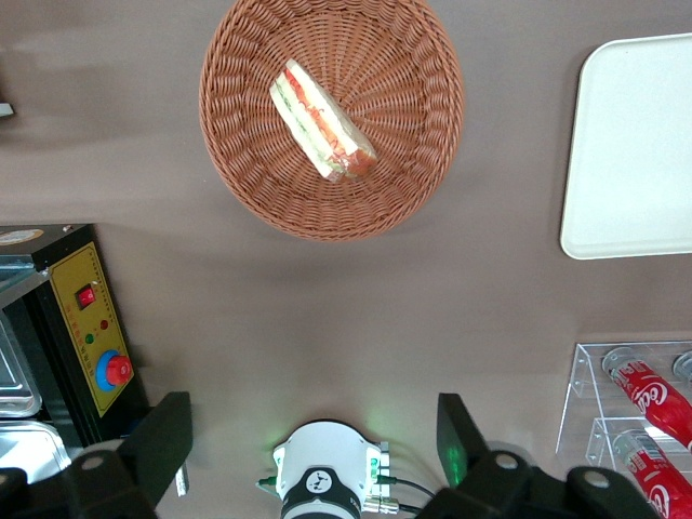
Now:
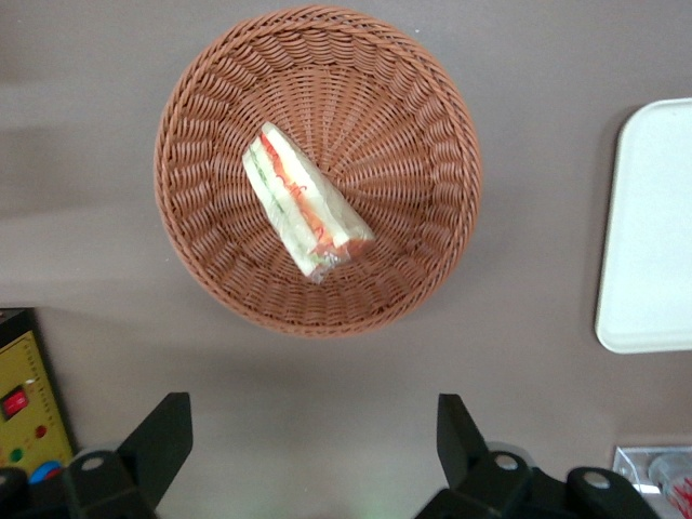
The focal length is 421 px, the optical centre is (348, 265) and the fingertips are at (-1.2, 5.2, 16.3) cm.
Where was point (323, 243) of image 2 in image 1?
[338, 152]
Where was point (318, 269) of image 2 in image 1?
[334, 173]
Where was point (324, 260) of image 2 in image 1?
[339, 165]
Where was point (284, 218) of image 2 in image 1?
[306, 135]
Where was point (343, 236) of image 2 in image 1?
[353, 146]
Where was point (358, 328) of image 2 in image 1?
[363, 232]
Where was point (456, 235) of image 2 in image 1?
[443, 153]
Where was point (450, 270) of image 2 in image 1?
[438, 184]
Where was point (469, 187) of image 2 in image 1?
[454, 113]
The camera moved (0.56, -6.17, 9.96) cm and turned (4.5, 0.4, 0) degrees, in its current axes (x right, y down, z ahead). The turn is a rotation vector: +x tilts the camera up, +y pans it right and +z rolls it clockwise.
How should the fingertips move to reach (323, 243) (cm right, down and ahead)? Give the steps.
In image 1: (338, 152)
Lens distortion: small
Corrected for the turn = (338, 152) rotated by (-4.5, -0.4, 0) degrees = (335, 187)
Shift in y = 187 - 243 = -56 px
Pixels from centre = 187 - 265 = -78 px
Depth = (focal length * move down - pixels from centre * move ahead) / shift = (421 * (-6.17) - (-78) * 9.96) / (-56) = (-2597.57 - (-776.88)) / (-56) = -1820.69 / (-56) = 32.5 cm
Right of the camera = (x - centre x) * depth / focal length = (323 - 348) * 32.5 / 421 = -1.9 cm
Down from the camera = (y - centre y) * depth / focal length = (243 - 265) * 32.5 / 421 = -1.7 cm
Offset = (right, down, depth) - fingertips = (-1.9, -1.7, 32.5) - (-1.2, 5.2, 16.3) = (-0.7, -6.9, 16.2) cm
Between the fingers? no
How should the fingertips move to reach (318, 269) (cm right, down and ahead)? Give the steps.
In image 1: (334, 173)
Lens distortion: small
Corrected for the turn = (334, 173) rotated by (-4.5, -0.4, 0) degrees = (331, 207)
Shift in y = 207 - 269 = -62 px
Pixels from centre = 207 - 265 = -58 px
Depth = (focal length * move down - pixels from centre * move ahead) / shift = (421 * (-6.17) - (-58) * 9.96) / (-62) = (-2597.57 - (-577.68)) / (-62) = -2019.89 / (-62) = 32.6 cm
Right of the camera = (x - centre x) * depth / focal length = (318 - 348) * 32.6 / 421 = -2.3 cm
Down from the camera = (y - centre y) * depth / focal length = (269 - 265) * 32.6 / 421 = 0.3 cm
Offset = (right, down, depth) - fingertips = (-2.3, 0.3, 32.6) - (-1.2, 5.2, 16.3) = (-1.1, -4.9, 16.3) cm
Between the fingers? no
